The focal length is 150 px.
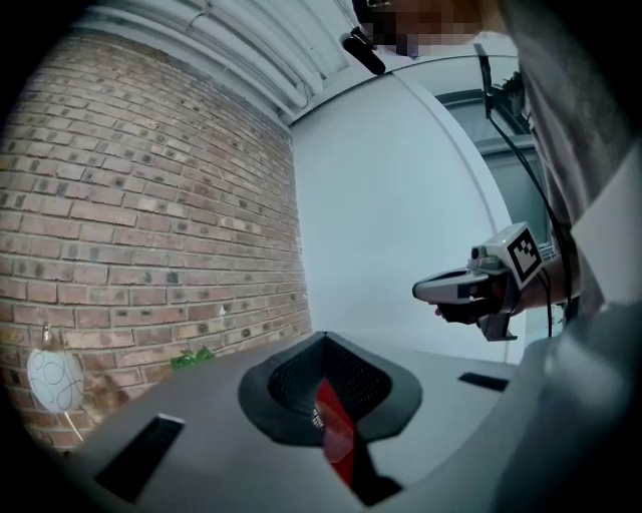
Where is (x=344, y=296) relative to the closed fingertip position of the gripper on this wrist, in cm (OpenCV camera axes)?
(12.8, 16.3, 71.7)

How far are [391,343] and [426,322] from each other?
203mm

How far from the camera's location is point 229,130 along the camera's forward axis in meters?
0.633

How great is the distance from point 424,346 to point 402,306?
0.753 ft

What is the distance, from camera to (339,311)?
2.737 feet

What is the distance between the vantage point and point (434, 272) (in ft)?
1.958

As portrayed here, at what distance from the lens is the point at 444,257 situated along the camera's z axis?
1.891ft

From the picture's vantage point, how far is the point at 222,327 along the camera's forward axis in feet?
1.585

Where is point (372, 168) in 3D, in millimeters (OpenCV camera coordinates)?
(309, -525, 793)

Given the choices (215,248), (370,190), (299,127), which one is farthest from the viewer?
(299,127)

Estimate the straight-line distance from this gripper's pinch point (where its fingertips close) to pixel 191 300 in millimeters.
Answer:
549

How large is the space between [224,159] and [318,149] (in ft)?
2.351

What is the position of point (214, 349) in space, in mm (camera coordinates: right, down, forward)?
(-384, 333, 432)

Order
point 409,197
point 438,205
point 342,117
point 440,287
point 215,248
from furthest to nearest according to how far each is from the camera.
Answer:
point 342,117 → point 409,197 → point 438,205 → point 215,248 → point 440,287

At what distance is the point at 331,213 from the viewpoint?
3.006 feet

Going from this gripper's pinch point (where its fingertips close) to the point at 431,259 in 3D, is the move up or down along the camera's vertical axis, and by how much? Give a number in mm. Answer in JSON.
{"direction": "up", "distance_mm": 47}

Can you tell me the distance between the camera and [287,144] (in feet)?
3.680

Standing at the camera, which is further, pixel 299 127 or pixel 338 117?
pixel 299 127

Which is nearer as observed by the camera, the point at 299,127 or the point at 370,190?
the point at 370,190

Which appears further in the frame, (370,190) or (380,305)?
(370,190)

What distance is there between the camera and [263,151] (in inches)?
33.55

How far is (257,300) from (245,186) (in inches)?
22.57

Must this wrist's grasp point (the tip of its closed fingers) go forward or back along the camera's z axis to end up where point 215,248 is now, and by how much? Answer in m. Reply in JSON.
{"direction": "forward", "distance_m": 0.417}

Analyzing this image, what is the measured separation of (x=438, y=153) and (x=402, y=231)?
0.494m

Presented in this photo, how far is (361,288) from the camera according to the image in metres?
0.780

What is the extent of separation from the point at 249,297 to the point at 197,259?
26.5 centimetres

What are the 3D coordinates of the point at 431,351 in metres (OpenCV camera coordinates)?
(0.528, 0.445, 0.553)
